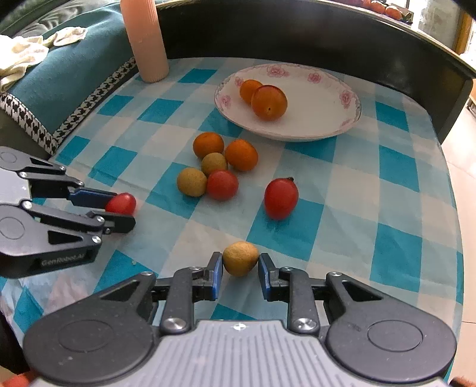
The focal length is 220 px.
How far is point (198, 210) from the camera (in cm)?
20.7
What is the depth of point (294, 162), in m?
0.226
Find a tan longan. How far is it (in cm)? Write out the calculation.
Position in the image: (240, 257)
Edge pixels: (226, 270), (253, 244)
Size in the image = √((253 - 226)² + (270 - 244)²) = 37 px
Actual size ≈ 2.4 cm
Distance = focal length · actual size / size in the image = 220 · 2.4 / 37 = 14.3 cm
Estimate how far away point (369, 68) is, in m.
0.274
